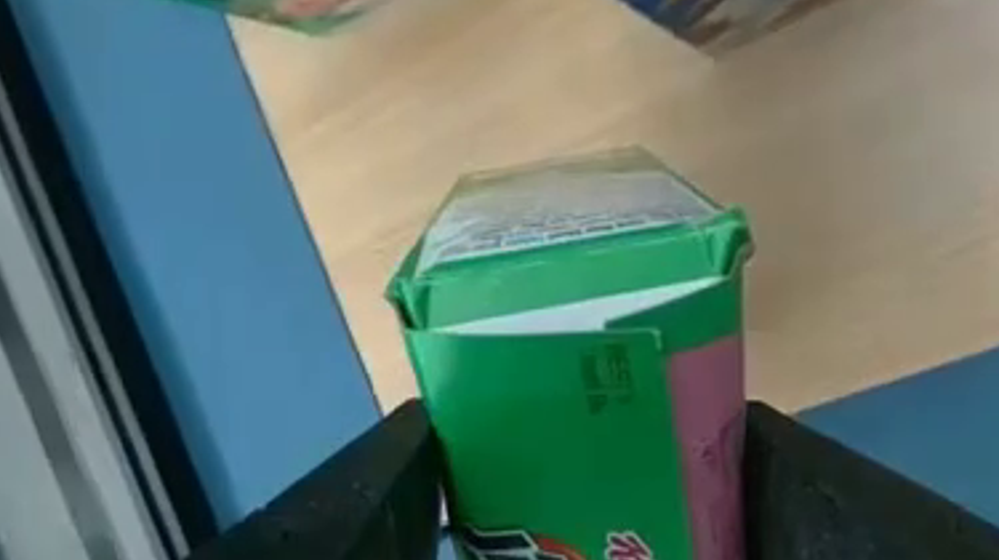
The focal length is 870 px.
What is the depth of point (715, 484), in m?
0.090
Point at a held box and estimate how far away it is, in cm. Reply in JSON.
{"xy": [579, 412], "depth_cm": 8.8}
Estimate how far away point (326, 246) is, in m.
0.274
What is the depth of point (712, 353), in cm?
8.7
